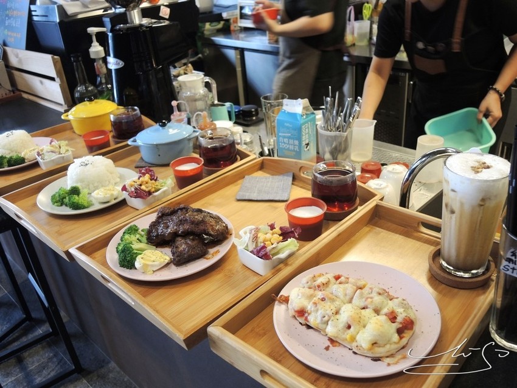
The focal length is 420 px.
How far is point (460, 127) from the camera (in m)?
1.29
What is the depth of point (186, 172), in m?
0.86
